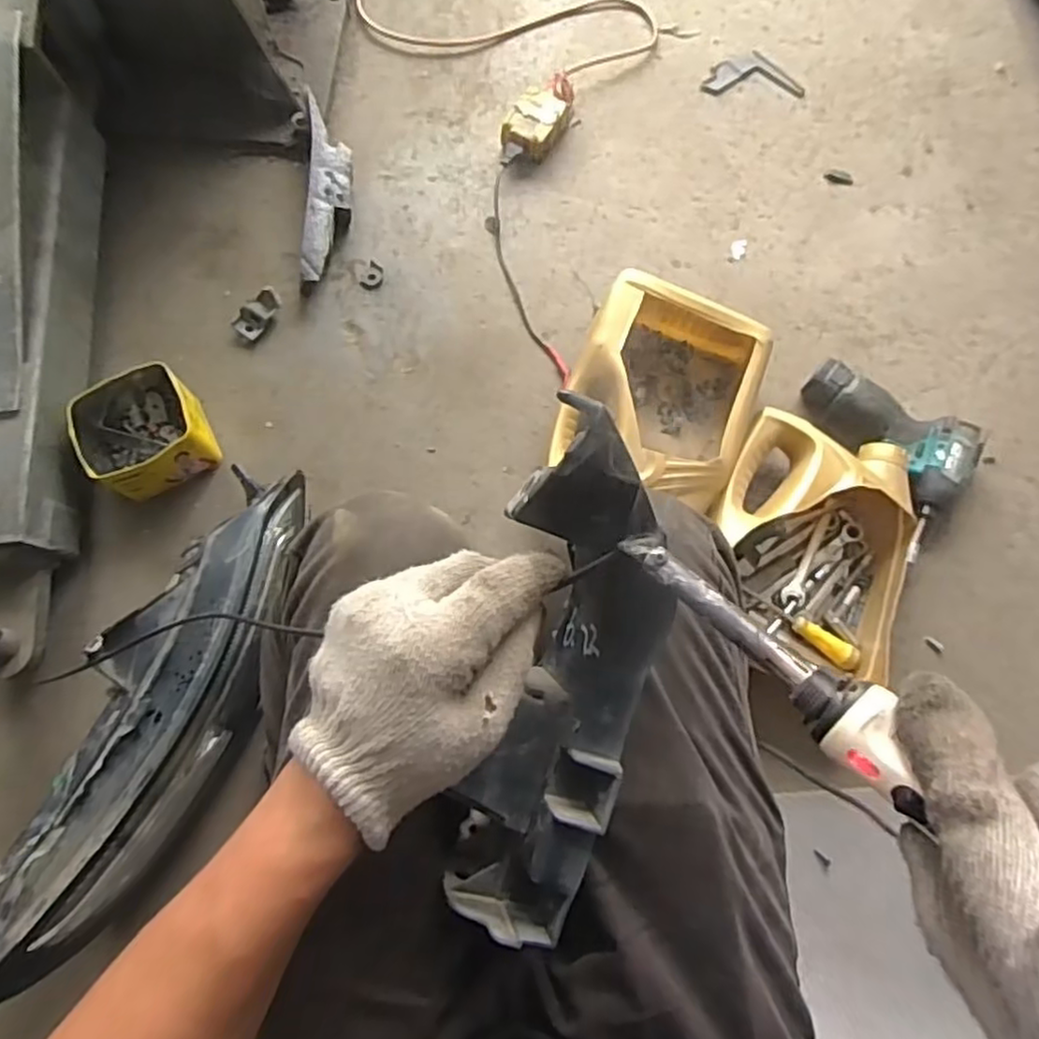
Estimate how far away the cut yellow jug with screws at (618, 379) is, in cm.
82.8
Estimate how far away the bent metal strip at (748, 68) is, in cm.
101.0
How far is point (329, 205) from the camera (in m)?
0.907
